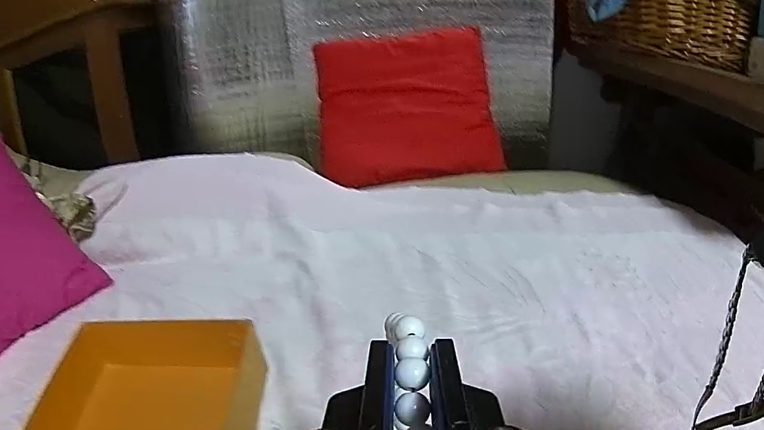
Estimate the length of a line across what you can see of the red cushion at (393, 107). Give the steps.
Actual span ≈ 39.5 cm
Edge pixels: (319, 116), (490, 97)
Apparent span = √((490 - 319)² + (116 - 97)²) = 172 px
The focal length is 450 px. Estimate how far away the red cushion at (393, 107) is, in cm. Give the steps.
Distance = focal length · actual span / apparent span = 450 · 39.5 / 172 = 103.3 cm
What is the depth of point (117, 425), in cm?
33.3
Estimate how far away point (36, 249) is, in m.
0.492
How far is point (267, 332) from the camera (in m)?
0.463
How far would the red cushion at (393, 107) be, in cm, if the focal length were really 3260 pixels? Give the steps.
Distance = focal length · actual span / apparent span = 3260 · 39.5 / 172 = 748.7 cm
